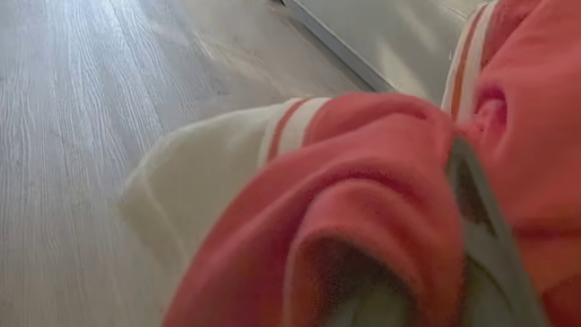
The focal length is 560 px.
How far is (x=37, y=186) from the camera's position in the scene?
1.131m

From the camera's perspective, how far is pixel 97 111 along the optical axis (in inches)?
53.33

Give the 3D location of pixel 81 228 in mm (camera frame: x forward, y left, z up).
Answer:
(1032, 323, -98)

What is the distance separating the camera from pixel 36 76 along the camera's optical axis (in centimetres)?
150.9

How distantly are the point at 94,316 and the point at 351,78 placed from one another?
819 millimetres

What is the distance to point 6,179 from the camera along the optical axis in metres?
1.155

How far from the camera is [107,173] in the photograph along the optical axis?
1149mm

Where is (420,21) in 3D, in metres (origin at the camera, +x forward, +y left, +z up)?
(1.033, -0.239, 0.270)

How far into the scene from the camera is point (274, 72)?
58.59 inches

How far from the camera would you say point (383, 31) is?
45.46 inches

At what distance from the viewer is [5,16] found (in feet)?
6.008

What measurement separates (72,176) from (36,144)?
14.8 cm

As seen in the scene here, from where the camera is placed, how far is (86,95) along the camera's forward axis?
1421 millimetres

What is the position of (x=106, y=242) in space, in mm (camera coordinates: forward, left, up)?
(998, 276, -119)
